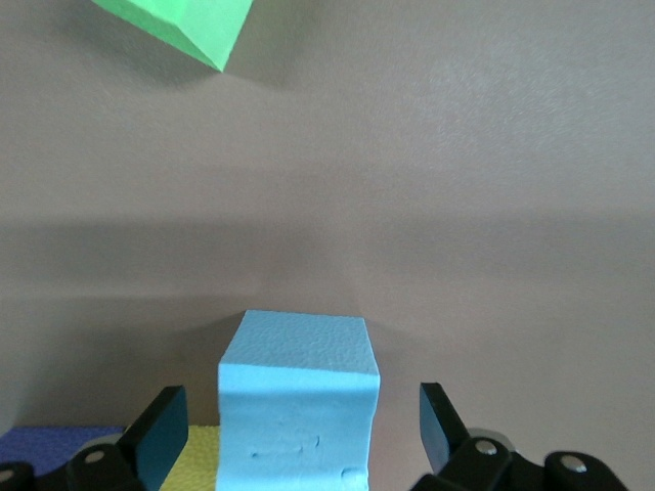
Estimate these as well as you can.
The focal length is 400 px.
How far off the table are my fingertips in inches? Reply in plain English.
The fingertips are 1.5 inches off the table.
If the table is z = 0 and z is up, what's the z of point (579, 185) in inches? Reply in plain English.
Point (579, 185) is 0.0 inches above the table.
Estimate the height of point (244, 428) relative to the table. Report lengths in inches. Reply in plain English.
Measured up from the table, point (244, 428) is at 2.5 inches.
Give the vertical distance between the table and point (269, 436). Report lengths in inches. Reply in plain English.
Relative to the table, the height of point (269, 436) is 2.5 inches.
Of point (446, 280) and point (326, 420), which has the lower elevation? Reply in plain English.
Of point (446, 280) and point (326, 420), point (446, 280) is lower.
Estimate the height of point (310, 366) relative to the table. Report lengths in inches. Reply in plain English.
Relative to the table, the height of point (310, 366) is 2.4 inches.
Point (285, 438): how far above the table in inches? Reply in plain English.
Measured up from the table, point (285, 438) is at 2.5 inches.
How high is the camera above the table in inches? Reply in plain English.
The lens's height over the table is 7.4 inches.
